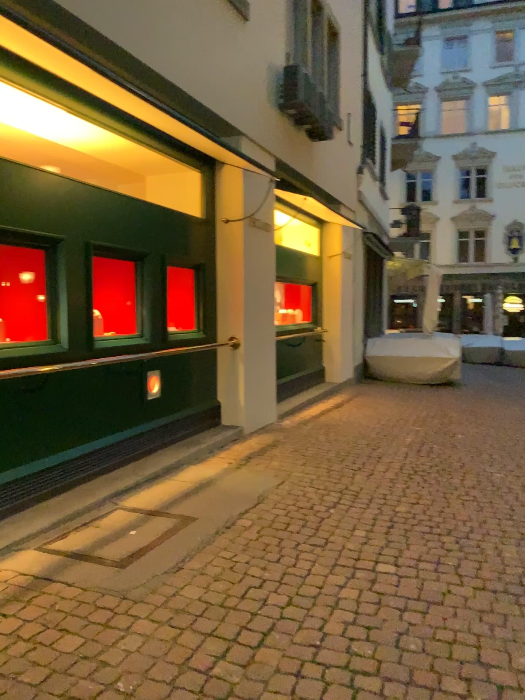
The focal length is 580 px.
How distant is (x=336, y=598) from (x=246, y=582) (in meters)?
0.44

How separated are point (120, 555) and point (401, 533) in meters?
1.65

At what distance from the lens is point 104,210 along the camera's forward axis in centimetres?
438

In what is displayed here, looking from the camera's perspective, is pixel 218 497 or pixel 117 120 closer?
pixel 218 497

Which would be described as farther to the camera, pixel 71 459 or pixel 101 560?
pixel 71 459

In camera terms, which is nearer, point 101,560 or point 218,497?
point 101,560

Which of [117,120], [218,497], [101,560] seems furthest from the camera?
[117,120]

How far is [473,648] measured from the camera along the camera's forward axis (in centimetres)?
233

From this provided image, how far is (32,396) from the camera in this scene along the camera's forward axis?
3729 millimetres

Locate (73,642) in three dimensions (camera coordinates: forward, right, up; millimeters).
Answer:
(2271, -734, -1175)

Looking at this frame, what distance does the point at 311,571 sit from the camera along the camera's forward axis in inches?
117

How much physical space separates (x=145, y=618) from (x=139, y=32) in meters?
3.92

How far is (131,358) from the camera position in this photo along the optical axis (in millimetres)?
4816

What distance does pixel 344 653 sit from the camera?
228 cm

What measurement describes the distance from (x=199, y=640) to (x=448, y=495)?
2.46 m

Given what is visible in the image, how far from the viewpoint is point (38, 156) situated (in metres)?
3.74

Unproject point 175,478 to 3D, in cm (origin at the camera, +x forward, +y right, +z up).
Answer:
(439, -65, -103)

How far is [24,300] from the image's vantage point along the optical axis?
3953 millimetres

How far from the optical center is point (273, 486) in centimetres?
431

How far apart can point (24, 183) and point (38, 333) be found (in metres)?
1.03

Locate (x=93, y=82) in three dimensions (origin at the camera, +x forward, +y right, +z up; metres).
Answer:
(3.19, -0.93, 1.43)

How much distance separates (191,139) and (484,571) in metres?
3.45

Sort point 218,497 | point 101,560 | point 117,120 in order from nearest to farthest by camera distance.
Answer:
1. point 101,560
2. point 218,497
3. point 117,120
